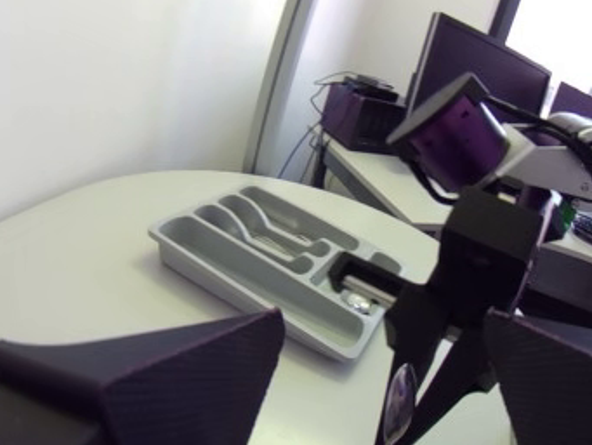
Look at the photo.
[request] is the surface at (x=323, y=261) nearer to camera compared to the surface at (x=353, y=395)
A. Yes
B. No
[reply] B
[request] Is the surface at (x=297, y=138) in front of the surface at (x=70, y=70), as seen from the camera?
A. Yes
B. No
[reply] B
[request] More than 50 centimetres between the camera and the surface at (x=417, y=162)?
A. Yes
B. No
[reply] B
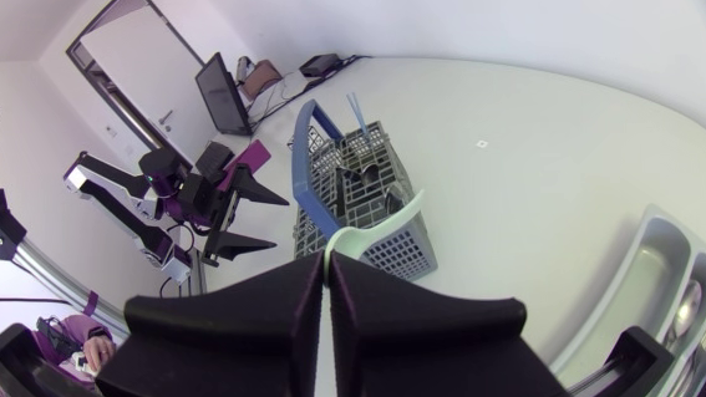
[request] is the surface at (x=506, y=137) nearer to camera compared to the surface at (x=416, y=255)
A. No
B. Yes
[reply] A
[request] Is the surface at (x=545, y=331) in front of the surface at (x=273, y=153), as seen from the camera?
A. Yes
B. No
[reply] A
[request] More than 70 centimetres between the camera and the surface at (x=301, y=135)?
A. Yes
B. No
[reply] B
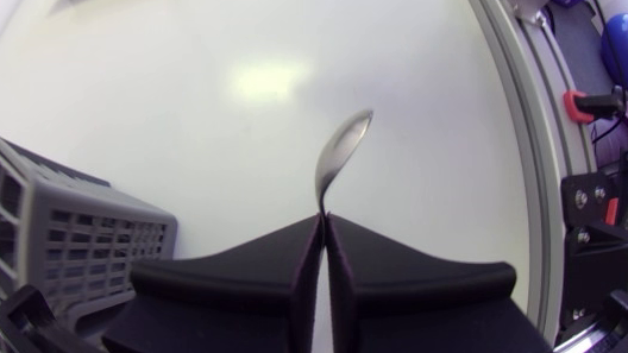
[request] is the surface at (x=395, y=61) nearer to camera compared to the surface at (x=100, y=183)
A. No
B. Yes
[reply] A
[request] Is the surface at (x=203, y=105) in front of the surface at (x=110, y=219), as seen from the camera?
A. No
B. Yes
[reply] A
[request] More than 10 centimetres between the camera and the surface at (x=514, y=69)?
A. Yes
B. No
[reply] A
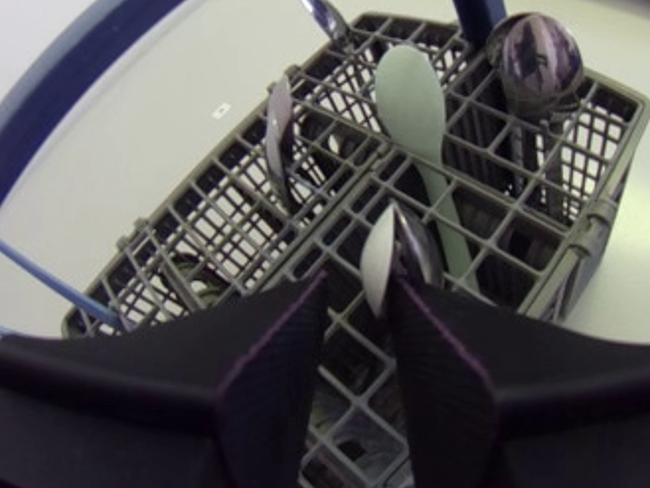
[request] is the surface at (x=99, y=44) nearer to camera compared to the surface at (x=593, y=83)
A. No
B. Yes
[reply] B
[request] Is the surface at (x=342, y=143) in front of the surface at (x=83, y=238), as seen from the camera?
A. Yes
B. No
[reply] A
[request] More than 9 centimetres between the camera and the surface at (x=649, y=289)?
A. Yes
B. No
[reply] A
